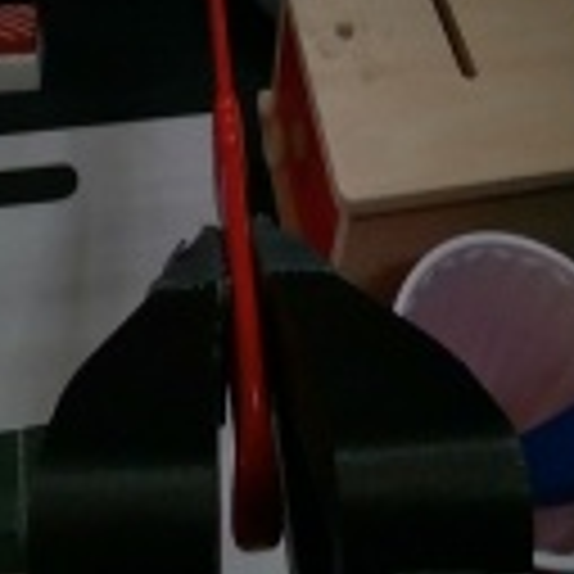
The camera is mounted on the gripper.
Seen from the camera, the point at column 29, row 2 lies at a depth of 47 cm.
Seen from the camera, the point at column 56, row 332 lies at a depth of 36 cm.
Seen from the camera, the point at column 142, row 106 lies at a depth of 44 cm.
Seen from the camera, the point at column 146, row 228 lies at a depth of 40 cm.
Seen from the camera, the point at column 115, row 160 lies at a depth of 42 cm.
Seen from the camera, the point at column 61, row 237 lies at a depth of 39 cm.
